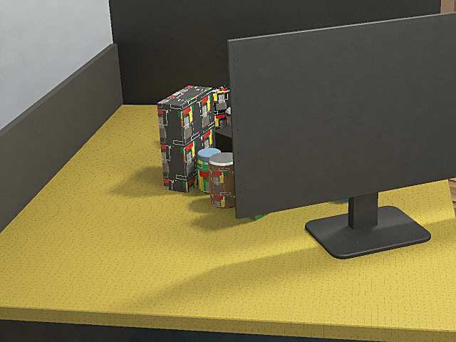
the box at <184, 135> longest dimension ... 0.24 metres
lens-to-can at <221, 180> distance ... 1.75 metres
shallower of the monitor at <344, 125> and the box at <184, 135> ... the monitor
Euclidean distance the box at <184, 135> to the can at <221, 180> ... 0.15 metres
